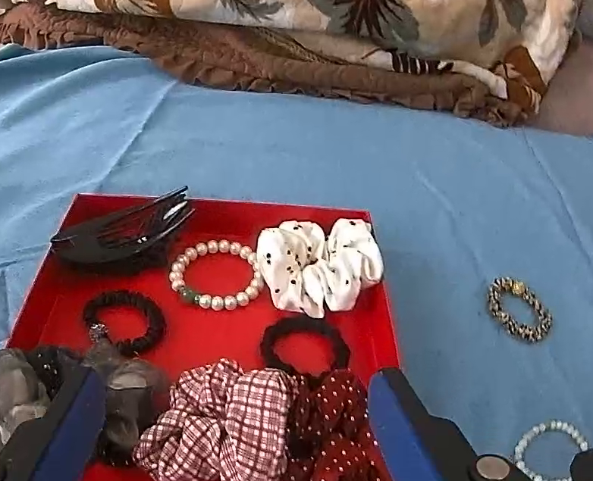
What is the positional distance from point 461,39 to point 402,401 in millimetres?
562

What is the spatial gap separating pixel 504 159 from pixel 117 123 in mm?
459

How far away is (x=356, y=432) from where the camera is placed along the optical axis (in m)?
0.23

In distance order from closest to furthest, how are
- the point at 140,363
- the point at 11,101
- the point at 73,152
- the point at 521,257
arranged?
1. the point at 140,363
2. the point at 521,257
3. the point at 73,152
4. the point at 11,101

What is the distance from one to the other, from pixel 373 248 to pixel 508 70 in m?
0.44

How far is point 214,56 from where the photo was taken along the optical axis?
58.1 centimetres

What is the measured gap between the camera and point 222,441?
20.7 centimetres

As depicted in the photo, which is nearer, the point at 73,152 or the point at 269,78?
the point at 73,152

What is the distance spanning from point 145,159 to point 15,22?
45.7 centimetres

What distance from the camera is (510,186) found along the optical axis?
47.9cm

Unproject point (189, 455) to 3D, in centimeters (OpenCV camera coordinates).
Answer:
(-5.0, 10.5, 20.5)

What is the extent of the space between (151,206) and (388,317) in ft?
0.61

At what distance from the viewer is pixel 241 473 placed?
0.19m

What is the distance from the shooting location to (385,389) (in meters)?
0.10

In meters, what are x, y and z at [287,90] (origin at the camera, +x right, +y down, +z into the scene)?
(-0.008, -0.197, 0.592)

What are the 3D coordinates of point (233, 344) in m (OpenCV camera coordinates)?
(-0.041, 0.068, 0.297)

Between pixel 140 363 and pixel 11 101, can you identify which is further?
pixel 11 101

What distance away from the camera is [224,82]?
584mm

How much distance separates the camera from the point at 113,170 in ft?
1.39

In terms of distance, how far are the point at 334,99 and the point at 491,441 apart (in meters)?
0.46

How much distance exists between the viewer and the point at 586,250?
41.7cm

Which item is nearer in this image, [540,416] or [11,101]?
[540,416]

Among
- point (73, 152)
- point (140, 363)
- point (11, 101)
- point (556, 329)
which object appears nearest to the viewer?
point (140, 363)
